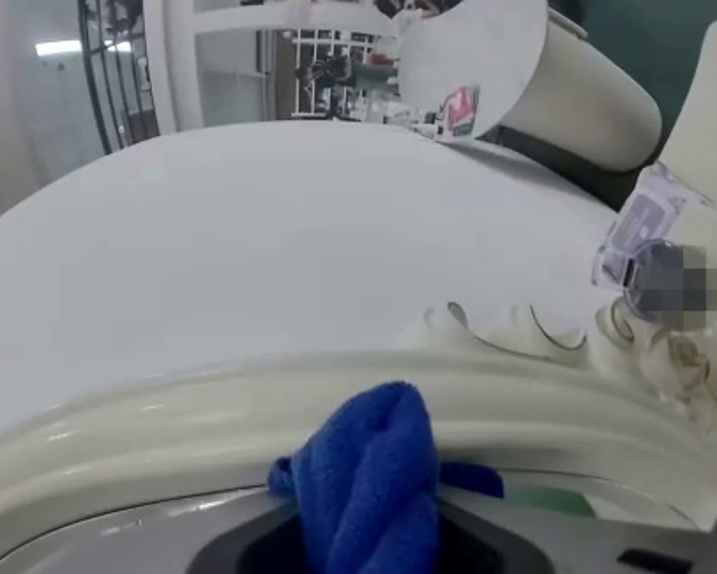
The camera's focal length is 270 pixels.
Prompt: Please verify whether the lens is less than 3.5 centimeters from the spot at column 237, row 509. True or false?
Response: false

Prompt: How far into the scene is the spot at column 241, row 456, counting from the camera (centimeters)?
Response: around 7.3 centimeters

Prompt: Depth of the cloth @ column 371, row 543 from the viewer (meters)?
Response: around 0.053 meters

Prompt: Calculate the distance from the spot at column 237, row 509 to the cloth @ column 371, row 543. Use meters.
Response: around 0.046 meters

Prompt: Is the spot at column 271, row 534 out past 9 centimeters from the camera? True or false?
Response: false

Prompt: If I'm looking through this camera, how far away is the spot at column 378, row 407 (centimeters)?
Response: around 8.0 centimeters

